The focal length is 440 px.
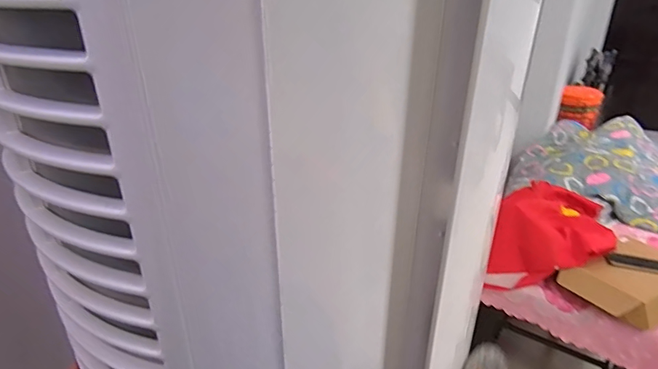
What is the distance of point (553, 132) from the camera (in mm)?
2409

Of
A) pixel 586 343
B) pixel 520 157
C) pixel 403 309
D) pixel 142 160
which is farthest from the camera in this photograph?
pixel 520 157

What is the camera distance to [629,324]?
127.4 centimetres

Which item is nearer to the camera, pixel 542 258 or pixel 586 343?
pixel 586 343

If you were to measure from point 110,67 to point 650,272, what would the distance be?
162.4cm

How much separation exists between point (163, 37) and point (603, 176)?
210.9 cm

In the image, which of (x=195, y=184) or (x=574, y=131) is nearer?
(x=195, y=184)

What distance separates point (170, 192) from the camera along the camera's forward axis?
20.1 centimetres

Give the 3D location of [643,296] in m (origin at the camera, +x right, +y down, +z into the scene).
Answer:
(0.886, 0.318, 1.245)

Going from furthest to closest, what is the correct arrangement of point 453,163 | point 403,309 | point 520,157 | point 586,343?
point 520,157 → point 586,343 → point 403,309 → point 453,163

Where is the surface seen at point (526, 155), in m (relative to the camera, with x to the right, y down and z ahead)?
(1.023, -0.148, 2.304)

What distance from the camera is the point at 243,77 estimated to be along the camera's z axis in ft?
0.574

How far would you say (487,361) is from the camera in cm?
34.3

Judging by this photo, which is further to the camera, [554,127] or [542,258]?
[554,127]

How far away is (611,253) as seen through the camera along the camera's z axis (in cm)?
145.3

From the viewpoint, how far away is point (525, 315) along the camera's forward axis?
144.0 centimetres

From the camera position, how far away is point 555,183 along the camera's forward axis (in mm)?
1945

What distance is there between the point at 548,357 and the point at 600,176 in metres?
0.791

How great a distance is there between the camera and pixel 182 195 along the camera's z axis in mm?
202

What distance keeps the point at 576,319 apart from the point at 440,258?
4.499 ft

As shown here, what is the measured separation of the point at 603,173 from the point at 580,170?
0.086 m

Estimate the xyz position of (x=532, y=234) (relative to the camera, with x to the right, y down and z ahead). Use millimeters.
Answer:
(698, 172, 1514)

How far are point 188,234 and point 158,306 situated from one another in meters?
0.053
